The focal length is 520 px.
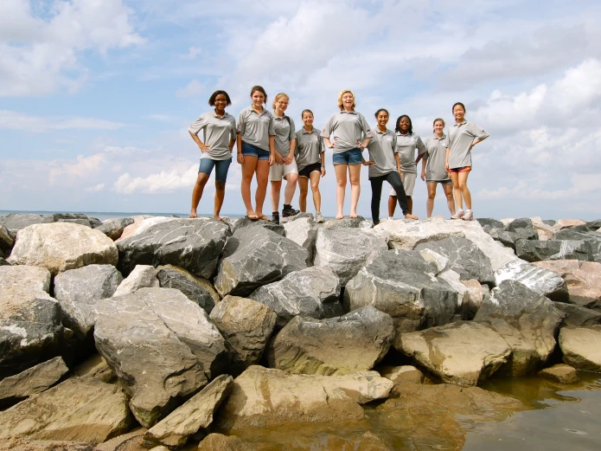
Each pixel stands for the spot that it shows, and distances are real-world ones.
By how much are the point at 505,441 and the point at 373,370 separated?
1.73m

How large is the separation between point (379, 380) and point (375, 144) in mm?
5861

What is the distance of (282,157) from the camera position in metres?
10.3

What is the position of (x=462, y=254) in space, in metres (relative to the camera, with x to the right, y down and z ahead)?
(2.88, 0.52, 9.33)

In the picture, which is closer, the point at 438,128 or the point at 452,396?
the point at 452,396

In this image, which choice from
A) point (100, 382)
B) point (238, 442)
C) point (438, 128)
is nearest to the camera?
point (238, 442)

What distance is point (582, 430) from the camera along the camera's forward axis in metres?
5.50

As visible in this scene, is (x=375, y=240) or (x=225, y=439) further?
(x=375, y=240)

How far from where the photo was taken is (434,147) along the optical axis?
38.3 feet

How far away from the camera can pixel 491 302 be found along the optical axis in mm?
7993

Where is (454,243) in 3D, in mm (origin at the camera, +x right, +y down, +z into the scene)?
(2812, 331, 9578)

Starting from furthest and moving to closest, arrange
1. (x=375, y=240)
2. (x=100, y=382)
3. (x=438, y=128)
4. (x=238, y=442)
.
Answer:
1. (x=438, y=128)
2. (x=375, y=240)
3. (x=100, y=382)
4. (x=238, y=442)

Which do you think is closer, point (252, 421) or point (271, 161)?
point (252, 421)

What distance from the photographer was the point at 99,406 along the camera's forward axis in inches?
216

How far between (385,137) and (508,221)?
365 inches

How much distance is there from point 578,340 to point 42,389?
7110mm

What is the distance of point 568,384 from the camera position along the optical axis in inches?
269

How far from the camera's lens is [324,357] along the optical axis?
6.56 m

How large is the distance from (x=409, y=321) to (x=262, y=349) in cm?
220

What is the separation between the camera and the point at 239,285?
7760 mm

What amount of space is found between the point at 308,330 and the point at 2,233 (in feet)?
17.7

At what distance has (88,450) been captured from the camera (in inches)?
196

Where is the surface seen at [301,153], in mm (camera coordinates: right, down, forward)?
(17, -1497, 10891)
